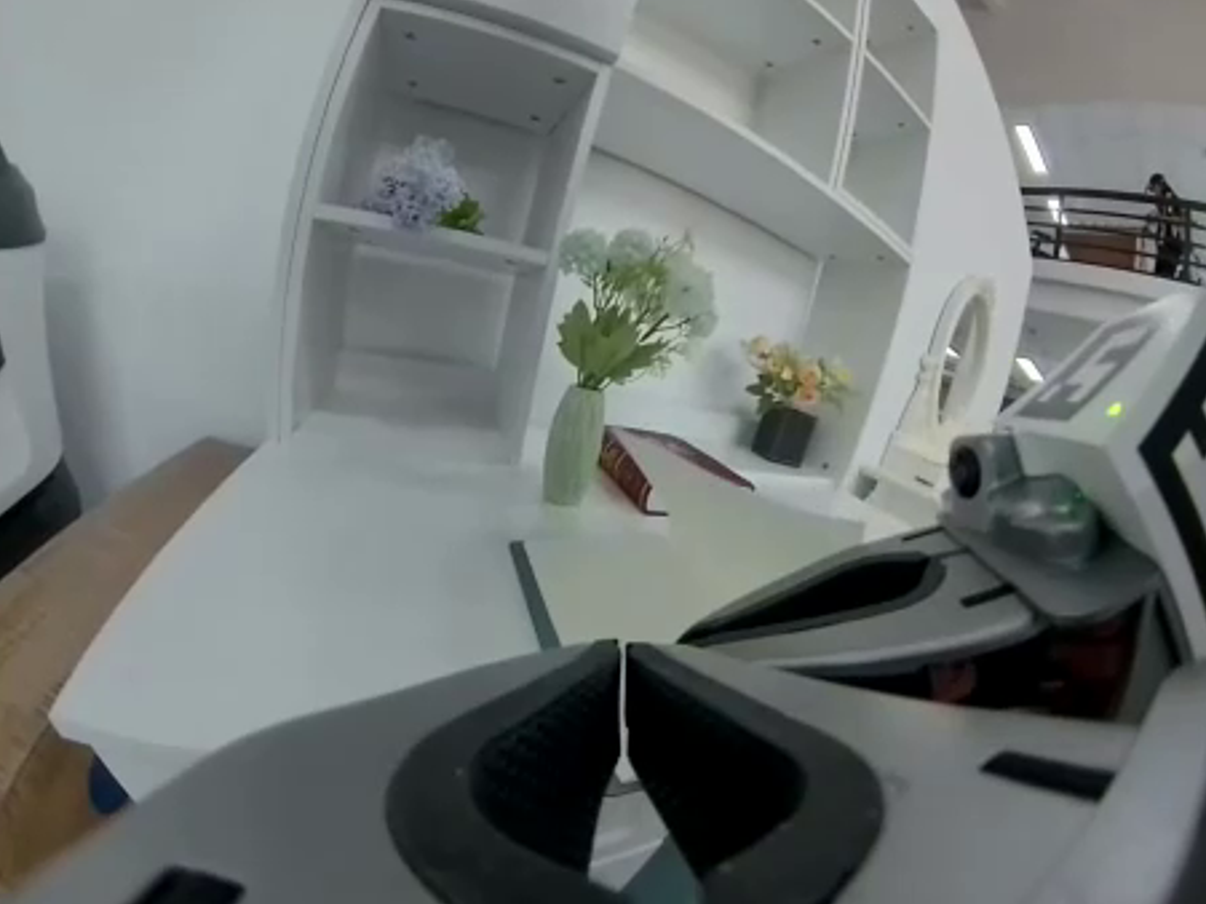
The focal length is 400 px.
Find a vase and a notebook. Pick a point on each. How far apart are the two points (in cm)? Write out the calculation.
Vase: pixel (573, 439), depth: about 39.8 cm
Notebook: pixel (648, 560), depth: about 36.5 cm
Gap across the image: about 13.3 cm
Depth gap = 39.8 - 36.5 = 3.3 cm
Distance = sqrt(gap across the image^2 + depth gap^2) = sqrt(13.3^2 + 3.3^2) = 13.7 cm
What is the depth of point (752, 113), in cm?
69.8
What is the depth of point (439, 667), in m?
0.197
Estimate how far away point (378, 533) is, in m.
0.292
